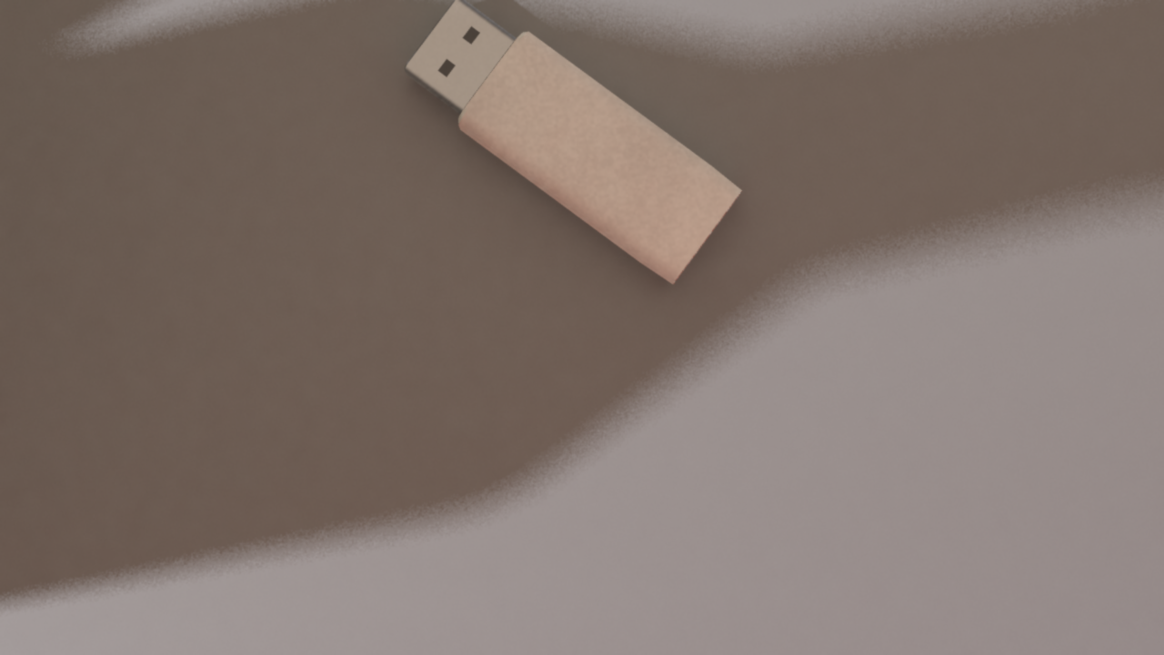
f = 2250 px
Camera-to-plug seen at (x=574, y=138) range? Use millimetres.
Estimated at 343 millimetres.
Camera-to-pixel (x=155, y=434) range? Use millimetres.
Estimated at 350 millimetres.
Camera-to-pixel (x=616, y=113) range? Use millimetres.
Estimated at 343 millimetres.
Camera-to-pixel (x=1072, y=604) range? Use millimetres.
Estimated at 348 millimetres.
Camera-to-pixel (x=925, y=151) range? Use millimetres.
Estimated at 353 millimetres.
Camera-to-pixel (x=514, y=82) range? Use millimetres.
Estimated at 343 millimetres.
i need the depth for pixel (x=525, y=121)
Use millimetres.
It's roughly 343 millimetres from the lens.
